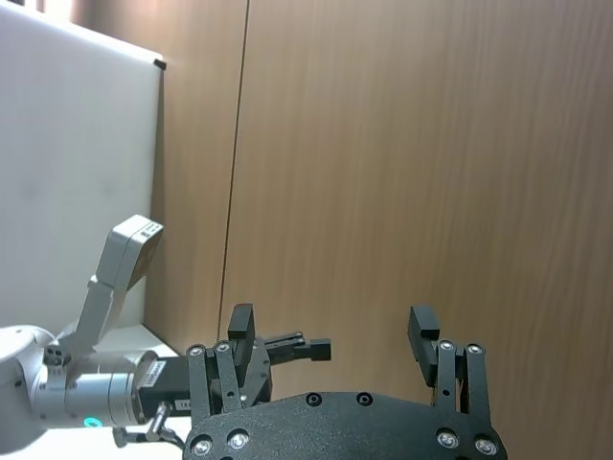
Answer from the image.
camera range to point (75,357) (m): 0.288
camera range to point (548,393) (m): 0.339
camera range to point (37,189) (m): 0.780
camera range to point (522,283) (m): 0.353
camera range to point (579,274) (m): 0.321
camera range to point (288,332) (m): 0.595
point (579,274)–point (548,393) distance (m): 0.113
point (22,138) depth (from camera) (m): 0.744
